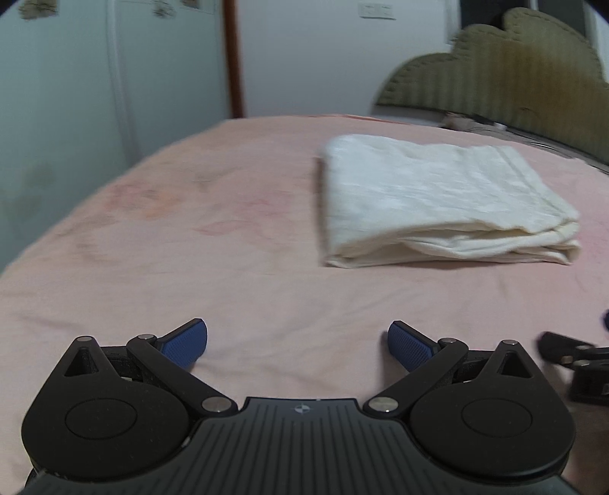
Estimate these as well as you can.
Q: depth of the spot at (330,226)
Answer in cm. Number only.
A: 20
Q: What's the camera's distance to the bed seen at (152,267), in cm? Number only.
A: 20
Q: What's the z-distance of the spot at (379,294) from the camera, in cm? Number only.
A: 18
